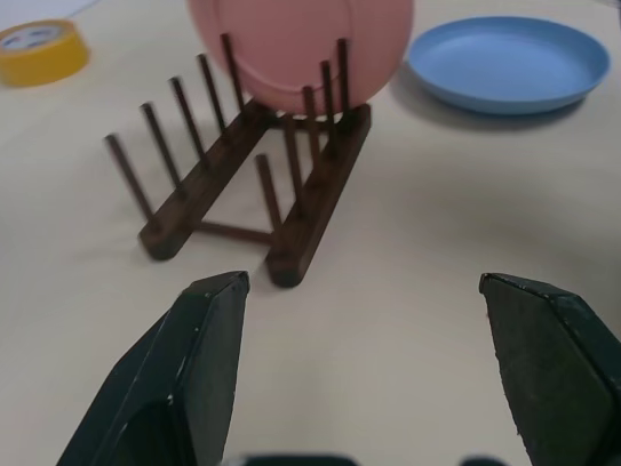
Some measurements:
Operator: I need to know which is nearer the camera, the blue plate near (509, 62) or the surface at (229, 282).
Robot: The surface at (229, 282).
